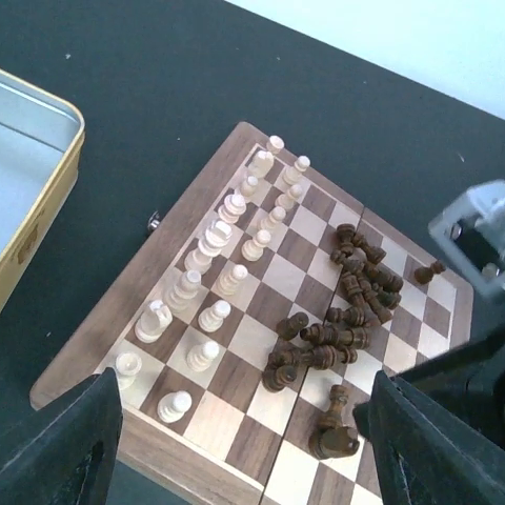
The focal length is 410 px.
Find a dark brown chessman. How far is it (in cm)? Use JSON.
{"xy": [424, 274], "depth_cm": 38.1}
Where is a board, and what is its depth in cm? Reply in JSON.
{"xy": [237, 449], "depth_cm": 24.6}
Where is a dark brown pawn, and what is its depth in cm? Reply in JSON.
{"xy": [290, 325], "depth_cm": 28.2}
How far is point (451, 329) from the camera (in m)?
0.375
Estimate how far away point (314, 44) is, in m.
0.554
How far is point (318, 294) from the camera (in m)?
0.327
